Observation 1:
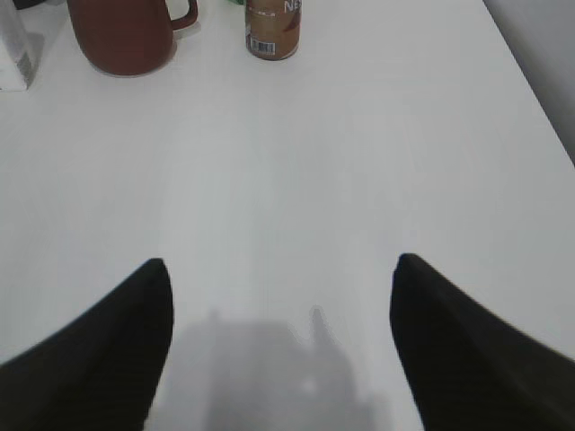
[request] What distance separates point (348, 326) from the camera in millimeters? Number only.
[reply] 270
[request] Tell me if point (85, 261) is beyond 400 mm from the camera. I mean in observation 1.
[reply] Nope
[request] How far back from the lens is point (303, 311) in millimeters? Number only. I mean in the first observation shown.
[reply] 276
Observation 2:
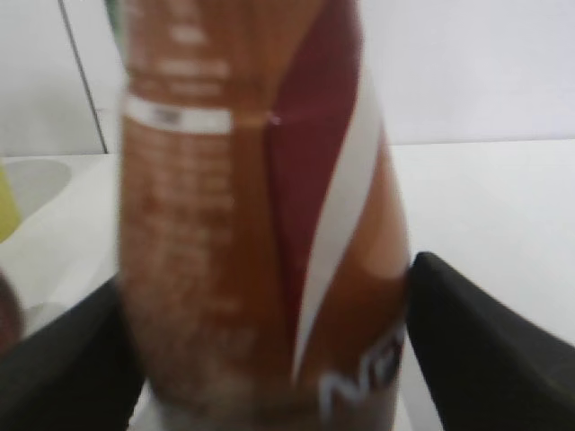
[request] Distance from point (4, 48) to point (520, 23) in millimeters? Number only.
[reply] 407
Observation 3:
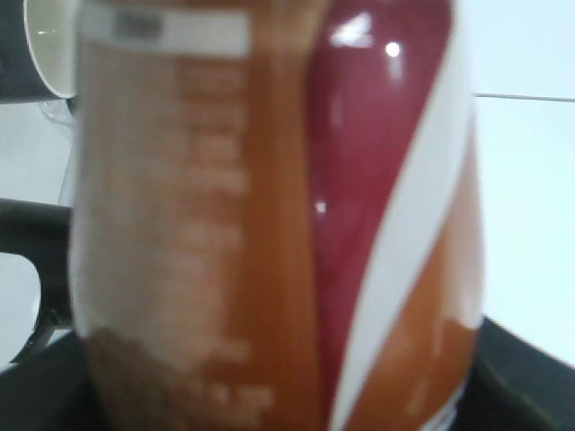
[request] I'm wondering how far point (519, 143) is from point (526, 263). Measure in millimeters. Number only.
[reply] 148
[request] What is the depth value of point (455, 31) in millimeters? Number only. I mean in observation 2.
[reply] 338
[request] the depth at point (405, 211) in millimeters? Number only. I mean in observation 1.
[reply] 325
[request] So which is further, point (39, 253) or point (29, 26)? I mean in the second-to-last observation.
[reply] point (29, 26)
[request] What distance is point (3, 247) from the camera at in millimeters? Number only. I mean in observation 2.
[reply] 283
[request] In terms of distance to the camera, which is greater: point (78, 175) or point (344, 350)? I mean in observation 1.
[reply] point (78, 175)
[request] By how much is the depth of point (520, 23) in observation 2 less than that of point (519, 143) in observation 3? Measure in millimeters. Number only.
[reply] 220
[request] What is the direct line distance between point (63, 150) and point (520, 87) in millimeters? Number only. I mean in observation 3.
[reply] 554
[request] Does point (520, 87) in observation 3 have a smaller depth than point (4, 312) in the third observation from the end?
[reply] Nope
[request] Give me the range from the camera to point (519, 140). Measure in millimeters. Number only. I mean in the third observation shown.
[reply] 551
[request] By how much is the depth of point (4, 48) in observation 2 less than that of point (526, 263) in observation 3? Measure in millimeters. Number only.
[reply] 161
